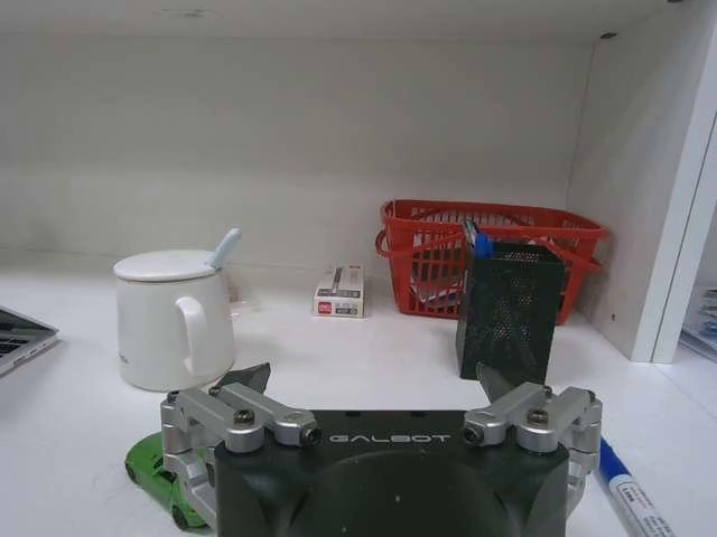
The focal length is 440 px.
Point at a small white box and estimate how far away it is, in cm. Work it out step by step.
Pixel: (340, 291)
Opposite edges: (316, 291), (363, 291)
Size in pixels = 363 - 316 = 47 px
Real size ~ 5.6 cm
Distance from the camera = focal length * real size / size in pixels = 440 * 5.6 / 47 = 52.4 cm
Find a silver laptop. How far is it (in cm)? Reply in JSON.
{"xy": [26, 336], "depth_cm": 40.0}
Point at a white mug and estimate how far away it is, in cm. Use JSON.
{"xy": [175, 332], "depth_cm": 32.9}
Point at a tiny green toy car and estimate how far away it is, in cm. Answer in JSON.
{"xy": [142, 463], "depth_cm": 24.5}
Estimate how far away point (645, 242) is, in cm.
41.4
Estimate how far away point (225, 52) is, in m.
0.606
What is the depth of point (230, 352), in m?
0.380
